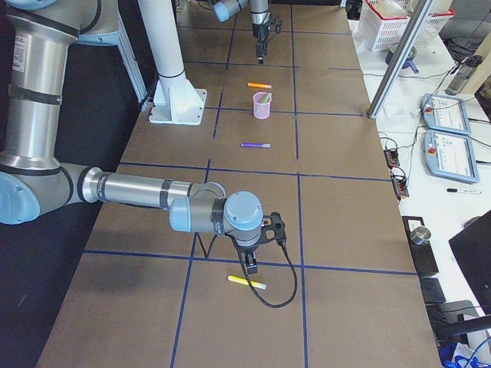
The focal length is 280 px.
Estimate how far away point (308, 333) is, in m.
0.888
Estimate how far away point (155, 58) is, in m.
1.227
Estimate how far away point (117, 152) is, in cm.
143.4
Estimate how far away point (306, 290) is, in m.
0.960
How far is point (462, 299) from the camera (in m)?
1.042
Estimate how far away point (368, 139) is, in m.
1.357
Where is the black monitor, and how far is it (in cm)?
(471, 247), 91.0 cm
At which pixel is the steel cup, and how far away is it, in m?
(420, 234), 1.086 m
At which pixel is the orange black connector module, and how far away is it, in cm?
(391, 156), 138.6 cm
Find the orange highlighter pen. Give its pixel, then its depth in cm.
(253, 84), 158.7 cm
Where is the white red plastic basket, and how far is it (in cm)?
(382, 24), 181.2 cm
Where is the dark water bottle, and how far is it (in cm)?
(469, 63), 157.2 cm
